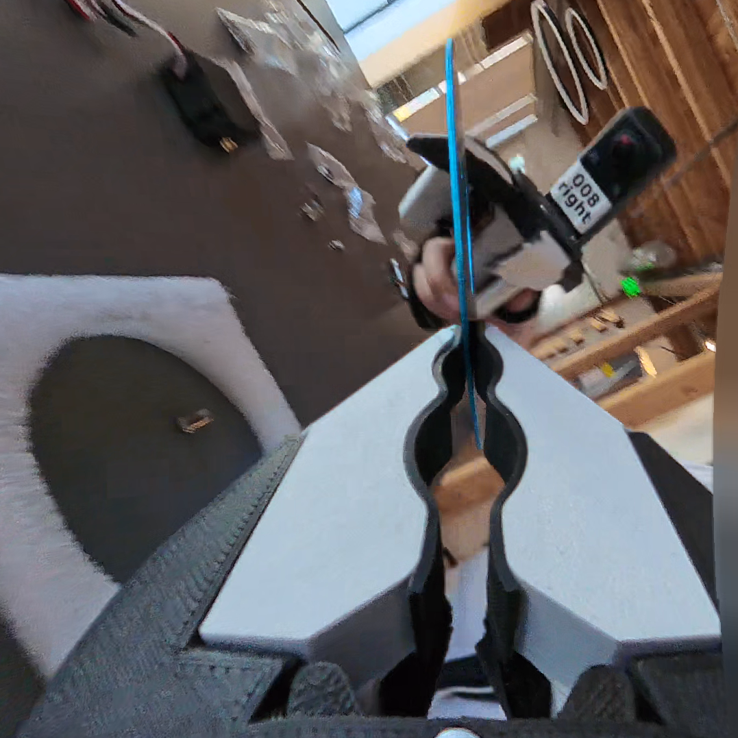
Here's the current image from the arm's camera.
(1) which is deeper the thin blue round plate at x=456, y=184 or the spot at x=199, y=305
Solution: The spot at x=199, y=305.
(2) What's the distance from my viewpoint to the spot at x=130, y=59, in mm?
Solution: 287 millimeters.
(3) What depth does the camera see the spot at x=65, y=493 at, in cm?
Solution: 14.9 centimeters.
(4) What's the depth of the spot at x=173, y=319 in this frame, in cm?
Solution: 19.6 centimeters.
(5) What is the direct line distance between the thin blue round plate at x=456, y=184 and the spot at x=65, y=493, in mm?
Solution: 119 millimeters.
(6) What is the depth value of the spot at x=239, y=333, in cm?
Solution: 22.5 centimeters.
